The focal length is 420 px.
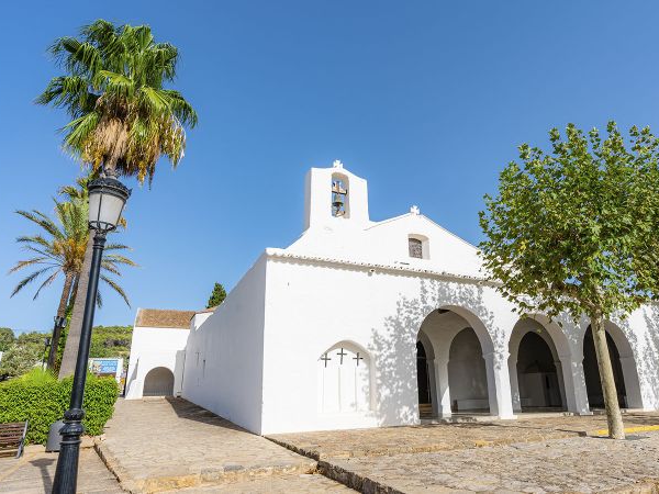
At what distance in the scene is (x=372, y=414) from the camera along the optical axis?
36.2 feet

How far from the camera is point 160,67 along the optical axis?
1318 cm

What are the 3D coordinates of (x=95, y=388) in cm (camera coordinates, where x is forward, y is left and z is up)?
(1094, 564, -344)

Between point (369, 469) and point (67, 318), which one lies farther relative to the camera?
point (67, 318)

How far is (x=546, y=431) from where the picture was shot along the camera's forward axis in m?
9.25

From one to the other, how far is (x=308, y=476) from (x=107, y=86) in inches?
451

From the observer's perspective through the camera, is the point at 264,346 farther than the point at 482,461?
Yes

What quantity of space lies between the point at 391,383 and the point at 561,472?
615cm

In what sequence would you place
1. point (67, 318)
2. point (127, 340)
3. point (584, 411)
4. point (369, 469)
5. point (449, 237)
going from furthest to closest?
point (127, 340), point (67, 318), point (449, 237), point (584, 411), point (369, 469)

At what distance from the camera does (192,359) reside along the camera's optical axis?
2350 centimetres

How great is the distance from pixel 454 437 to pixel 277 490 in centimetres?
463

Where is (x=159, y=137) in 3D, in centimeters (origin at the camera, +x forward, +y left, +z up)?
(1283, 484, 316)

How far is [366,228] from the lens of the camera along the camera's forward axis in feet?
57.4

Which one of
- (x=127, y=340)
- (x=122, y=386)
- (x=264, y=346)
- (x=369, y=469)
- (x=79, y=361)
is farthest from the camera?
(x=127, y=340)

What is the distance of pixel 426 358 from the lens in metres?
15.4

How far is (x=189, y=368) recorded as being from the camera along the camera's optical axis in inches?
966

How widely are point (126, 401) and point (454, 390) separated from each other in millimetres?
18851

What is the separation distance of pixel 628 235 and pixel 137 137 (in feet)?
41.0

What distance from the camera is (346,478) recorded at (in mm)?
5780

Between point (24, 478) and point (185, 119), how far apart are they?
402 inches

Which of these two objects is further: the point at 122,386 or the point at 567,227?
the point at 122,386

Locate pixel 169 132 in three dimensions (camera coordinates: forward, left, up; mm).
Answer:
(13026, 4637, 3379)

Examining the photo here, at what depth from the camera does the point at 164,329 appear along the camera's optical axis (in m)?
33.1
